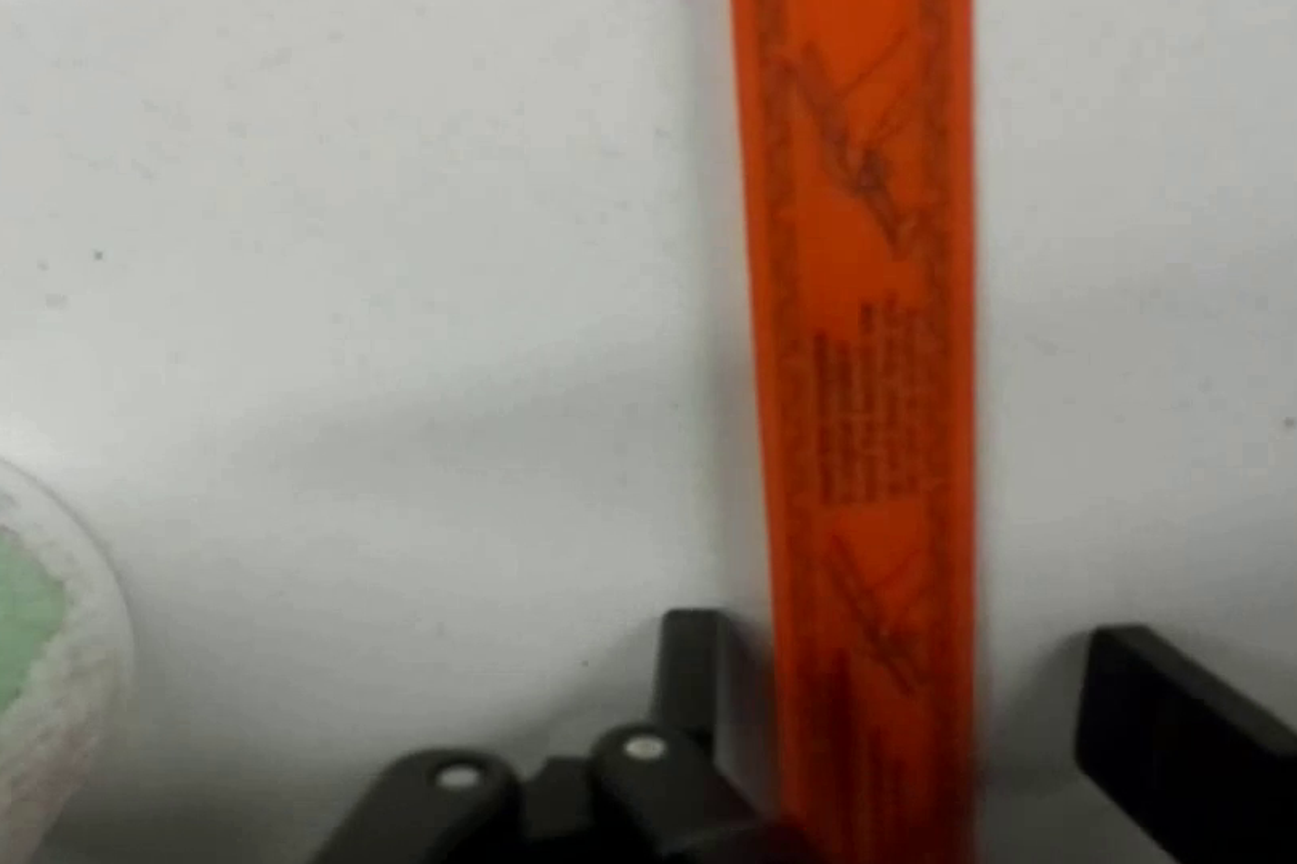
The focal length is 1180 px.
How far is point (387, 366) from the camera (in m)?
0.150
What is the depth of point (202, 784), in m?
0.177
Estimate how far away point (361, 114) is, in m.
0.139
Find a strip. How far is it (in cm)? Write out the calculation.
Position in the image: (871, 396)
Opposite edges: (762, 459), (976, 455)
Apparent span = √((976 - 762)² + (459 - 455)²) = 214 px
Actual span ≈ 2.7 cm
Depth = focal length · actual span / apparent span = 1180 · 2.7 / 214 = 14.9 cm
